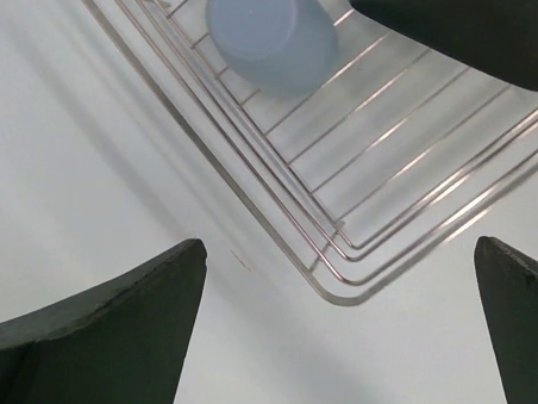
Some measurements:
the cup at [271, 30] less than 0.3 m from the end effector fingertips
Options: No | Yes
Yes

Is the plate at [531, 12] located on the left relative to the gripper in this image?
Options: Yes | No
No

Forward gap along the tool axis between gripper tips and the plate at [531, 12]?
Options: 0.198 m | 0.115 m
0.115 m

